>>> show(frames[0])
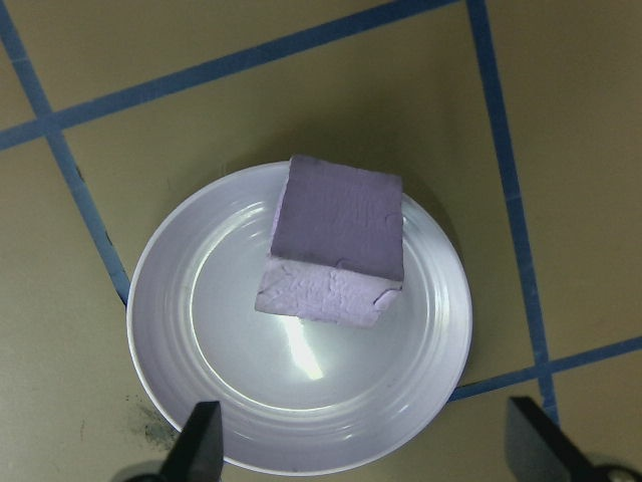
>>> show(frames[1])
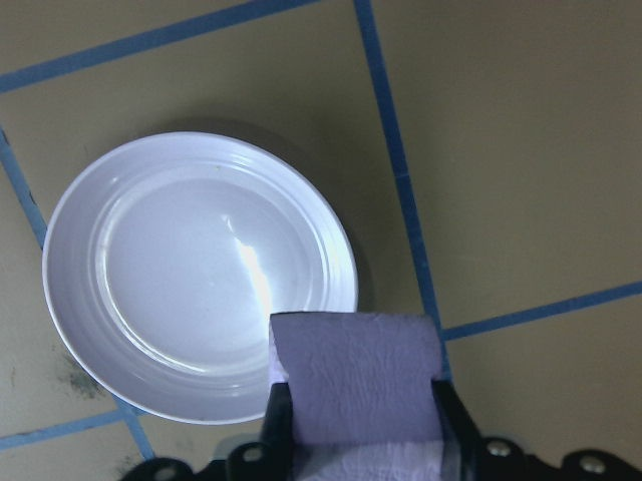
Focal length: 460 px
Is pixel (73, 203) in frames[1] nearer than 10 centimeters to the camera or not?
Nope
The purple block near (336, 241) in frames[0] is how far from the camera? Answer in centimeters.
20.0 centimeters
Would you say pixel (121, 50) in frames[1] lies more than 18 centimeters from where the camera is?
Yep
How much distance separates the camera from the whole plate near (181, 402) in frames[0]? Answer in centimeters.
28.5 centimeters
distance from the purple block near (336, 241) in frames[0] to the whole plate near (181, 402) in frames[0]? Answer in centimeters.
16.1 centimeters
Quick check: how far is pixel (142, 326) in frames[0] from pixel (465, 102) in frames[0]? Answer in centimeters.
22.2 centimeters
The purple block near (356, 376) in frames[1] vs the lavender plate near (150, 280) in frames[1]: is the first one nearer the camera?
Yep
